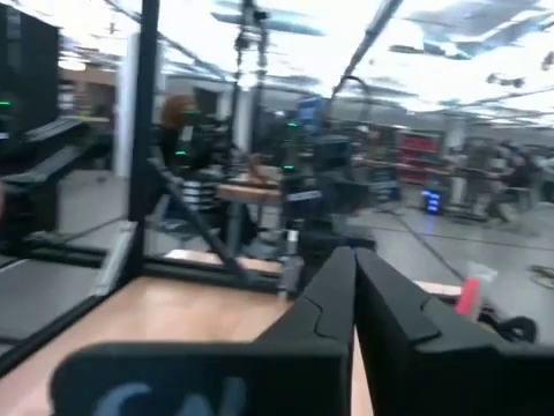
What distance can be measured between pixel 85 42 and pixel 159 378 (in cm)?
522.2

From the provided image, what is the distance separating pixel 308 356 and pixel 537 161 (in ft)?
19.169

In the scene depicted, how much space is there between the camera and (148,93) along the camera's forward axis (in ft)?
2.401

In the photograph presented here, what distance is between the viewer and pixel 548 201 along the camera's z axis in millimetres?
4740

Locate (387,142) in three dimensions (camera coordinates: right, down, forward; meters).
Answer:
(1.506, -0.887, 4.958)

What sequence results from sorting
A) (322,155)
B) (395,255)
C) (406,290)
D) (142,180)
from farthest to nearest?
(395,255) > (142,180) > (322,155) > (406,290)

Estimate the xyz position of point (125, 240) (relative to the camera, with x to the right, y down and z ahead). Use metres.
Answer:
(-0.298, 0.065, 0.770)

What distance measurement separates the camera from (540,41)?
4048 millimetres

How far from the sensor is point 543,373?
0.031 meters

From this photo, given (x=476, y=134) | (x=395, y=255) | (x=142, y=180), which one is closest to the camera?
(x=142, y=180)

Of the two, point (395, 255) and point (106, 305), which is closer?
point (106, 305)

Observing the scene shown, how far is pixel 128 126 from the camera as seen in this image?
2.448 ft

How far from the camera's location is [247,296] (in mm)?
776

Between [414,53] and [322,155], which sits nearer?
[322,155]

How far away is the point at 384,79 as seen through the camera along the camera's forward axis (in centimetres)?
481.1

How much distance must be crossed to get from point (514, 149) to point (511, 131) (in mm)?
251

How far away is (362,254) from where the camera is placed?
97 millimetres

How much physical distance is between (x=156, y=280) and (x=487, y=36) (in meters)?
4.990

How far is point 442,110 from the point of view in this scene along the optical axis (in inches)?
191.38

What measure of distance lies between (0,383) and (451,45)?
5169 millimetres

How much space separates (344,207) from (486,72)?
16.412ft

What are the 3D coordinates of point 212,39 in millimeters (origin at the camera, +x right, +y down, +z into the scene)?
(-746, -1990, 4482)
